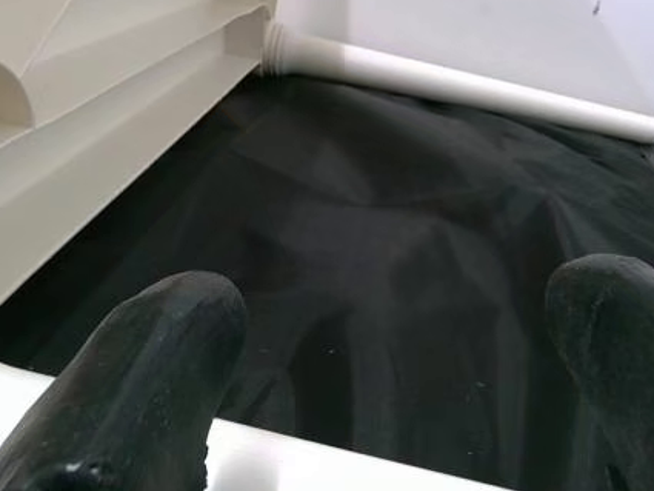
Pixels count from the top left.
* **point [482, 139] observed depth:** 19 in.
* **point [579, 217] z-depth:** 14 in.
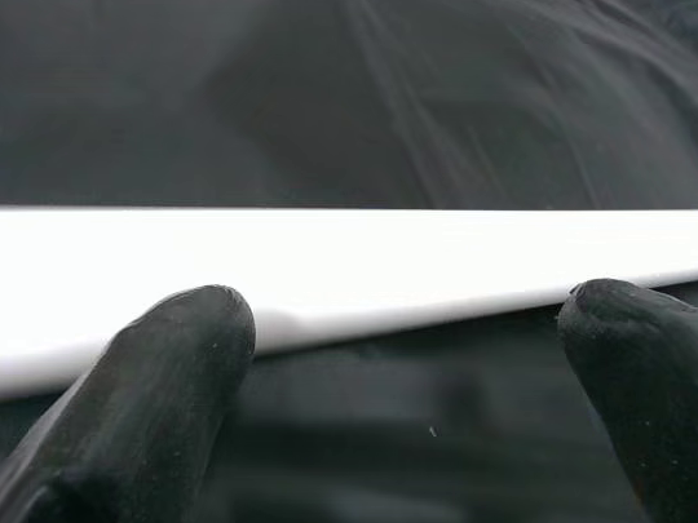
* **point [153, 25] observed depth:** 9 in.
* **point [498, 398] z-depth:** 5 in.
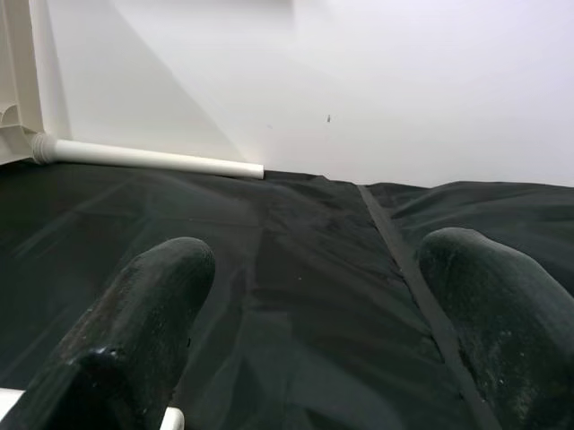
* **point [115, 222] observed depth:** 15 in.
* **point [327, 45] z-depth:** 23 in.
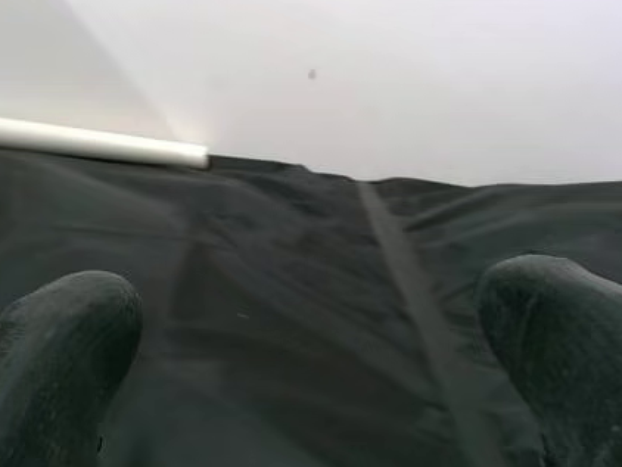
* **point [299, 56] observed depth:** 25 in.
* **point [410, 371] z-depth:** 10 in.
